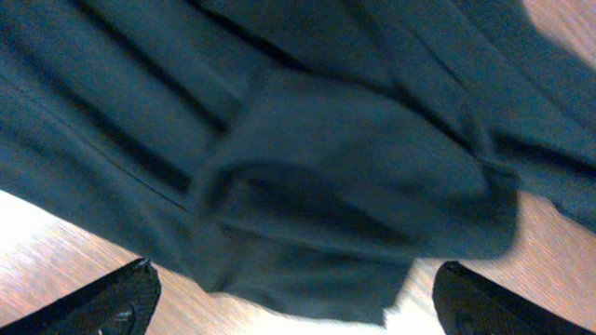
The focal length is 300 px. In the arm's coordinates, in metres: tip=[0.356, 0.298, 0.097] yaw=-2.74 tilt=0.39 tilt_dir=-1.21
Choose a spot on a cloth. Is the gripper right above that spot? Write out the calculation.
Cloth: at (292, 143)
Spot straight below the gripper: (293, 216)
Gap right in the image ≈ 0.000 m
Gap up in the image ≈ 0.046 m
Image right, in the arm's axes = (cos(yaw), sin(yaw)) = (cos(-2.74), sin(-2.74)) = (-0.920, -0.391)
Image up, in the arm's axes = (-sin(yaw), cos(yaw)) = (0.391, -0.920)
Move = gap right × image right + gap up × image up = 0.000 × (-0.920, -0.391) + 0.046 × (0.391, -0.920) = (0.018, -0.042) m
Target = tip + move = (0.356, 0.298) + (0.018, -0.042) = (0.374, 0.256) m
Length of the move = √(0.018² + (-0.042)²) = 0.046 m
Lined up (within 0.02 m)? 0.046 ≥ 0.02, so no
